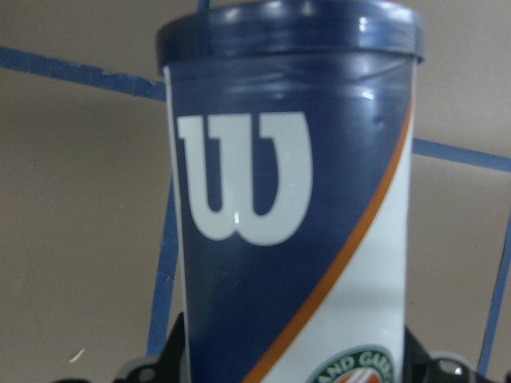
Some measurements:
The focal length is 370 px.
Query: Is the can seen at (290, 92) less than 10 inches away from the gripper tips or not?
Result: yes
